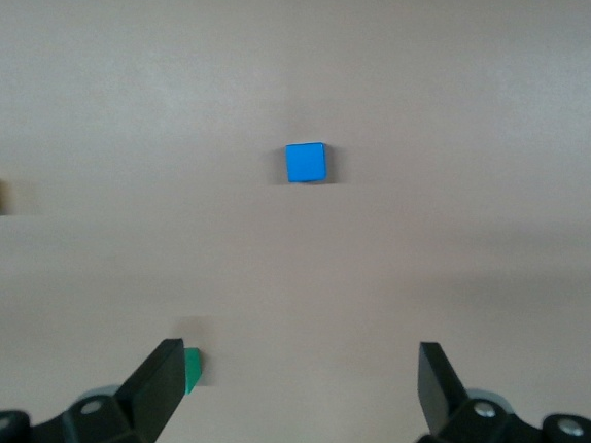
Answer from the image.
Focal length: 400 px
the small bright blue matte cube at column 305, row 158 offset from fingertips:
0.8 inches to the left / 3.2 inches up / 14.7 inches forward
